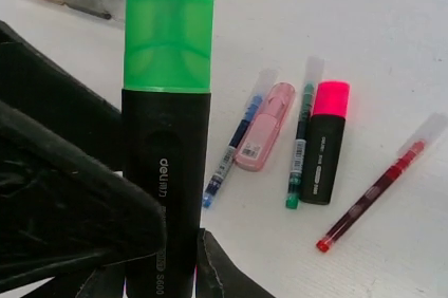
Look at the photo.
Let me know the depth of the green cap at x=168, y=36. 11.7 cm
what is distance between the pink highlighter at x=327, y=142 and the blue pen at x=240, y=136 7.4 cm
Compute the depth of the red pen at x=379, y=184 in camera coordinates. 31.2 cm
Tell me how wide the pink highlighter at x=327, y=142 is. 2.6 cm
